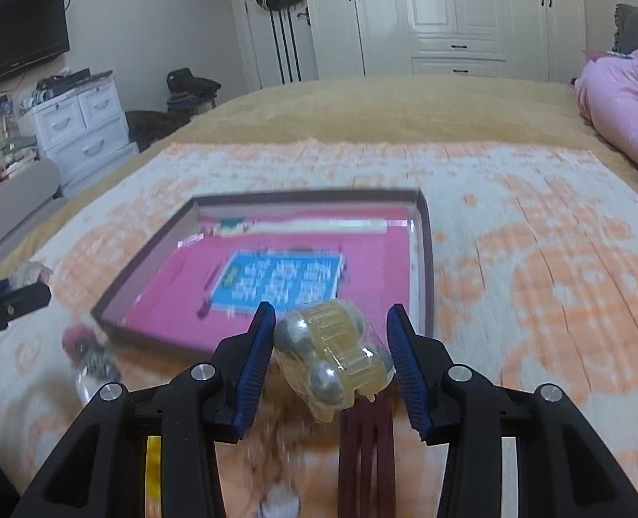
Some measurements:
Seen from the camera, which is farther off, point x=242, y=221 or point x=569, y=319?
Options: point x=242, y=221 | point x=569, y=319
point x=242, y=221
Which is farther out, point x=259, y=173 or point x=295, y=458?
Options: point x=259, y=173 | point x=295, y=458
point x=259, y=173
How much is the distance from point x=242, y=221 to point x=115, y=68?
Options: 206 centimetres | 396 centimetres
206 centimetres
What distance is point x=115, y=68 from the camera at?
Options: 94 centimetres | 59 centimetres | 241 centimetres | 151 centimetres
151 centimetres
Tell me how far into the scene point x=218, y=252 sits, measured from the camera.
Options: 86 centimetres | 55 centimetres | 23 centimetres | 36 centimetres
36 centimetres
Does point x=289, y=97 sit beyond the 200 centimetres mark from the camera?
Options: Yes | No
No
